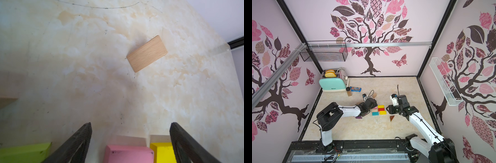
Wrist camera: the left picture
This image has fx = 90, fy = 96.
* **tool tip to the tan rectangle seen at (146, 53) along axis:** 8 centimetres.
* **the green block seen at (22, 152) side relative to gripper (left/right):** Left.
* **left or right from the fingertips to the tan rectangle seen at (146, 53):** Right.
